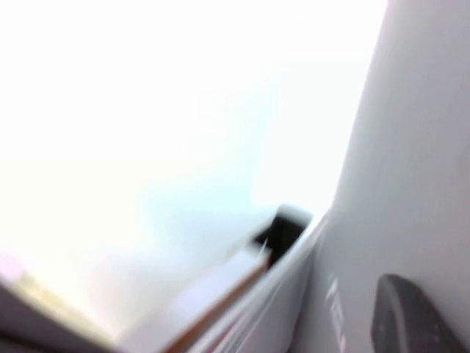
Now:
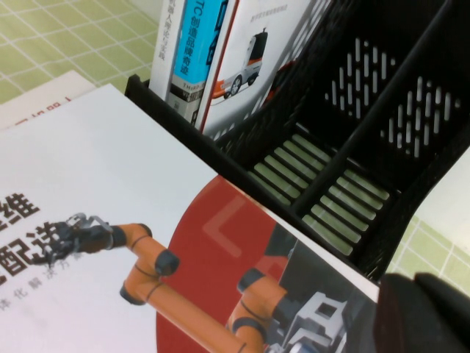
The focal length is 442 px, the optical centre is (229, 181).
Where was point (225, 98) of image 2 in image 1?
out of view
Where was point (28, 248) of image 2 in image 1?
out of view
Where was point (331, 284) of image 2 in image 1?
out of view
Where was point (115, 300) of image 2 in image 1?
out of view
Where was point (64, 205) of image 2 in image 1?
out of view
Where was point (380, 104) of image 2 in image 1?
out of view
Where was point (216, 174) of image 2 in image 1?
out of view
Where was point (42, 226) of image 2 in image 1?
out of view
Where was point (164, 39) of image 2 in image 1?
out of view
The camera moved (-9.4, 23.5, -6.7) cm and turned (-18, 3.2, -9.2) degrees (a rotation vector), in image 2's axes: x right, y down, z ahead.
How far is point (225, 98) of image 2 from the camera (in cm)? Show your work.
In image 1: out of view, so can't triangulate
Depth by eye ≈ 40.6 cm
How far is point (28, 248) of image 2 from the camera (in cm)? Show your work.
In image 1: out of view, so can't triangulate
Depth by eye ≈ 24.0 cm
